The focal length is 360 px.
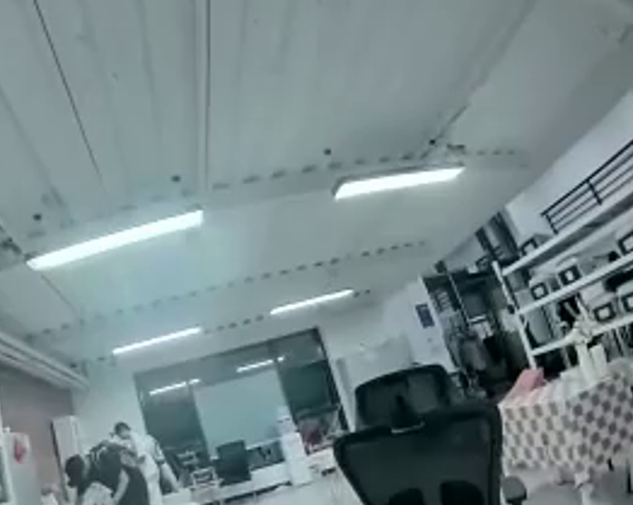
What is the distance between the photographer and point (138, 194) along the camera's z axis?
246.9 centimetres

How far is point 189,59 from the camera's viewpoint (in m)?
1.83

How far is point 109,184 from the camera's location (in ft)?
7.37

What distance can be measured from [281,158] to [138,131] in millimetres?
1121

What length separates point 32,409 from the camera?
3.20 metres

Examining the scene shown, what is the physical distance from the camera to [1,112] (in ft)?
4.66

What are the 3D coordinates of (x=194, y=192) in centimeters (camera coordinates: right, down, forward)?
(-89.1, -49.0, 275.4)

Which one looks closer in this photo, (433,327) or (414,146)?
(414,146)

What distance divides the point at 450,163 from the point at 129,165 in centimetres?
246.8

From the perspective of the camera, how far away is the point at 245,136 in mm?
2505

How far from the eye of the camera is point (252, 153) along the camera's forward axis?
267.9 cm

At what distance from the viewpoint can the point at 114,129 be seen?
6.321 feet

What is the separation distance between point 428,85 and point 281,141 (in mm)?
1135

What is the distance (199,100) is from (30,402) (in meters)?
3.97

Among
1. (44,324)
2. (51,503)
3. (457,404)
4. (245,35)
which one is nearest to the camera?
(457,404)

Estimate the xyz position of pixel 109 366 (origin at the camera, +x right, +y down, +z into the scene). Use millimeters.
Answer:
(-2812, 1493, 4316)

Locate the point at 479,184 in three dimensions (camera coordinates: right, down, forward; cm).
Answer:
(189.3, -82.1, 454.8)

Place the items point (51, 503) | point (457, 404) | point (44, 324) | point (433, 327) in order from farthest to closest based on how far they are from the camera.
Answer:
point (433, 327), point (44, 324), point (51, 503), point (457, 404)

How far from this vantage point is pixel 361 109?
9.079ft

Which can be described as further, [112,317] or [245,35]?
[112,317]

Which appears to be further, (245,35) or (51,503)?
(51,503)

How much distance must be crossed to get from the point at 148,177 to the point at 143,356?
3.16 m

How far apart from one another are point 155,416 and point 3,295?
2671 millimetres
